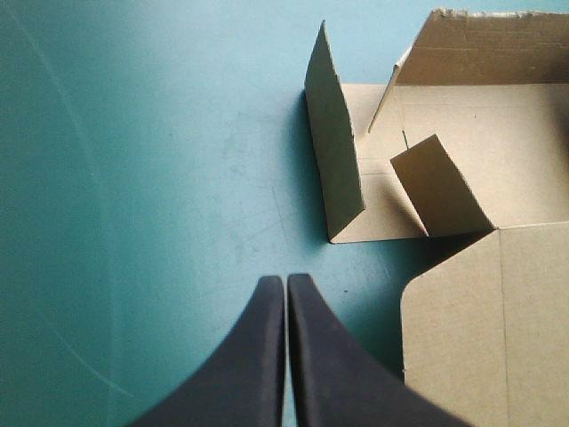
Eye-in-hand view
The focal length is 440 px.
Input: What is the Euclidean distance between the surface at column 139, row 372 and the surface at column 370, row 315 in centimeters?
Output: 20.3 centimeters
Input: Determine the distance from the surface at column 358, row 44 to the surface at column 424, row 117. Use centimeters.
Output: 12.0 centimeters
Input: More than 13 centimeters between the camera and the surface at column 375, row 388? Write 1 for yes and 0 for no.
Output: 0
